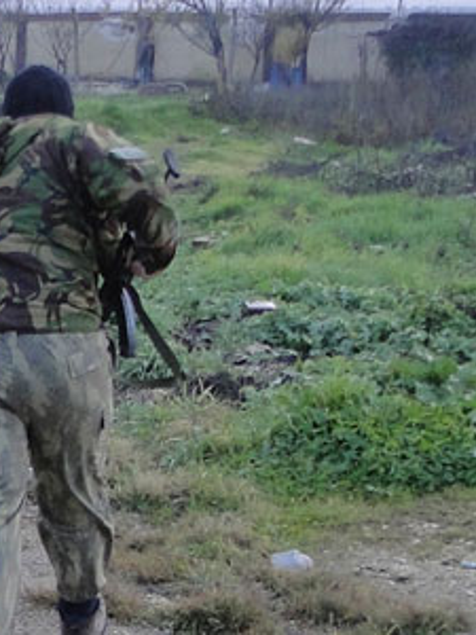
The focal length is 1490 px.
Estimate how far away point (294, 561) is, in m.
5.508
